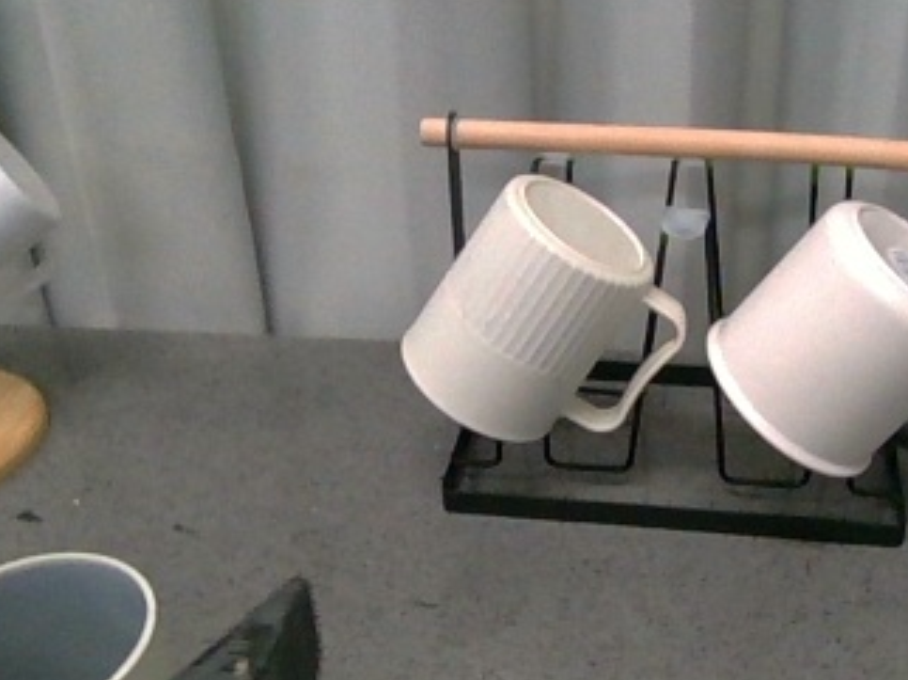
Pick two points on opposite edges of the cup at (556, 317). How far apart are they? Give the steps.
Physical size ≈ 11.3 cm
Edge pixels: (479, 430), (622, 224)
Apparent size = √((622 - 479)² + (430 - 224)²) = 251 px
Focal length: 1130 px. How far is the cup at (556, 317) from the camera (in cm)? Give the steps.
Depth = focal length · physical size / apparent size = 1130 · 11.3 / 251 = 50.9 cm
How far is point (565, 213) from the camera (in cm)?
49.7
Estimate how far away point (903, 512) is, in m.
0.54
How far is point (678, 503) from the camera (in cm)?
55.8
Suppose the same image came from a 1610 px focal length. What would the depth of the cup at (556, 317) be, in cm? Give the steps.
Depth = focal length · physical size / apparent size = 1610 · 11.3 / 251 = 72.5 cm
